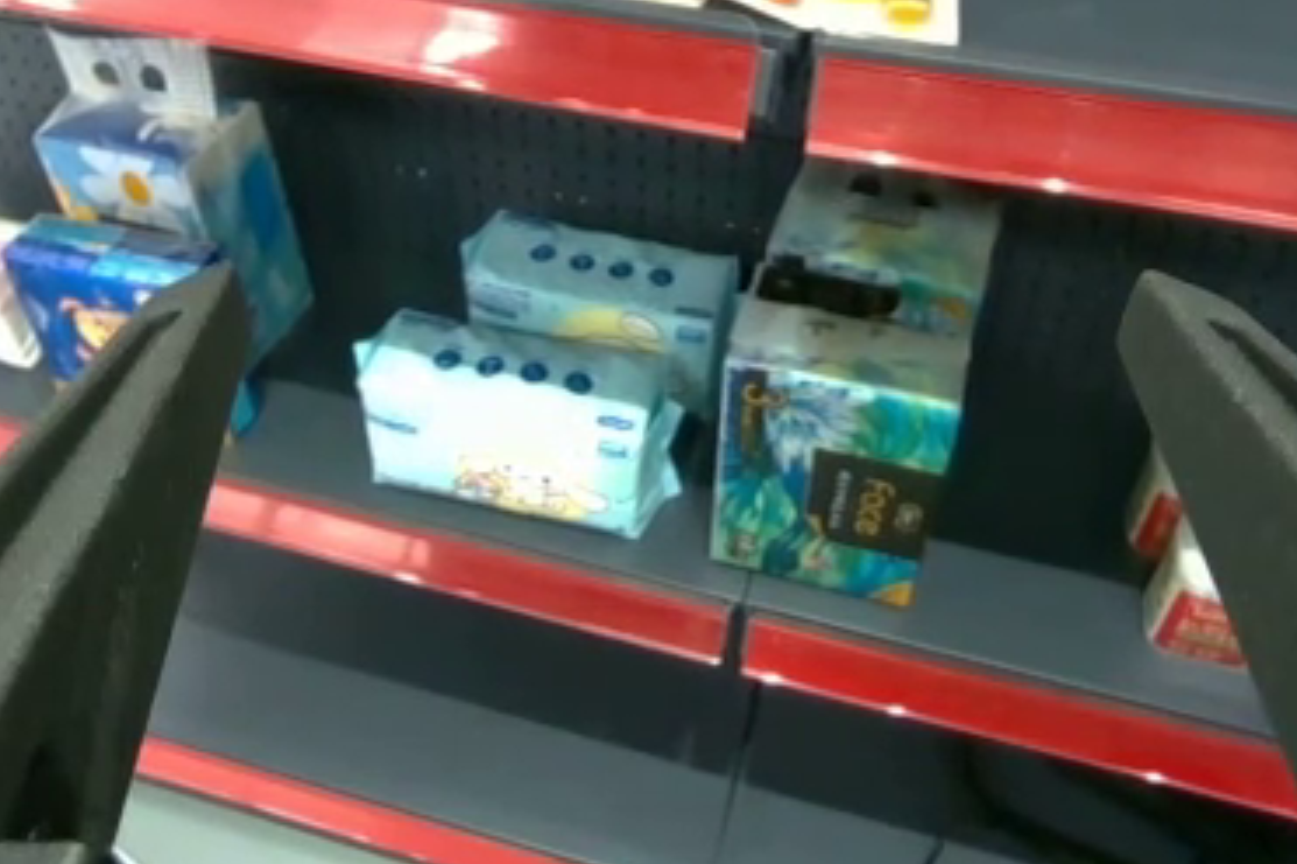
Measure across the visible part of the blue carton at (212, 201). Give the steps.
Physical size ≈ 21.2 cm
Edge pixels: (81, 95), (309, 280)
Size in pixels = √((309 − 81)² + (280 − 95)²) = 294 px
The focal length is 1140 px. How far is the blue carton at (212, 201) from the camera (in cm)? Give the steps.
Depth = focal length × physical size / size in pixels = 1140 × 21.2 / 294 = 82.2 cm
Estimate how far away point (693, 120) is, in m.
0.49
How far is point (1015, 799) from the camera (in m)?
1.01
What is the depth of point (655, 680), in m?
1.10
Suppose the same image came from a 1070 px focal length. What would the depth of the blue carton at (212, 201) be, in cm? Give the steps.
Depth = focal length × physical size / size in pixels = 1070 × 21.2 / 294 = 77.2 cm
